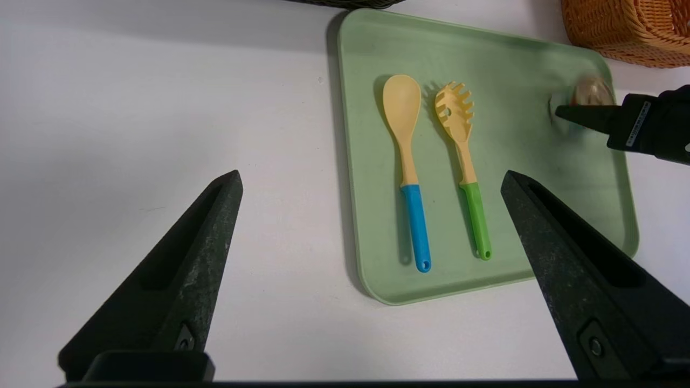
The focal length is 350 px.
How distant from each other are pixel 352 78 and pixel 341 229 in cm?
13.7

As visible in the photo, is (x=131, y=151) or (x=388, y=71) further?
(x=388, y=71)

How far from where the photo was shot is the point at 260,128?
283 mm

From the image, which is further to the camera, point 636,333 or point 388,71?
point 388,71

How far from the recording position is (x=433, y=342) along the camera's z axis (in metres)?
0.314

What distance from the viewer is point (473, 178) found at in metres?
0.337

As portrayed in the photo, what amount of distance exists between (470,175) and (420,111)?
0.258ft

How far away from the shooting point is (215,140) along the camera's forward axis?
270 millimetres

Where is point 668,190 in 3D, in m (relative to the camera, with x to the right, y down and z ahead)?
(0.446, -0.001, 0.470)

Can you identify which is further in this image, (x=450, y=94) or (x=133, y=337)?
(x=450, y=94)

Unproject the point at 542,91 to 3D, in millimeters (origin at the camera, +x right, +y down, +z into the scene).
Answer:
(236, -118, 406)

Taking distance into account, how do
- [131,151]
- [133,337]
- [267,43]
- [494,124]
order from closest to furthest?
[133,337], [131,151], [267,43], [494,124]

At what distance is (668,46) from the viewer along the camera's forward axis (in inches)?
14.77

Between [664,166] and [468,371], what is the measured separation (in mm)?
411

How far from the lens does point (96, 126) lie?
24.2 cm

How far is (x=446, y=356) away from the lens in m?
0.317

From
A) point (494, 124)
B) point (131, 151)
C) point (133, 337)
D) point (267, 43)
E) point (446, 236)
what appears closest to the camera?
point (133, 337)

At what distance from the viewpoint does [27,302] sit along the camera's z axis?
217 millimetres

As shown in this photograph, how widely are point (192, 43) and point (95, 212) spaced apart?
145 mm

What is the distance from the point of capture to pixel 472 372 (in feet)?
1.067

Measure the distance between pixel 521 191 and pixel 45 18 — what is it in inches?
12.50

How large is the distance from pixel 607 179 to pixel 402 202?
29.7cm

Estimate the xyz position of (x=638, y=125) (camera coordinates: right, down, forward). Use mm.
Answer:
(271, -60, 315)
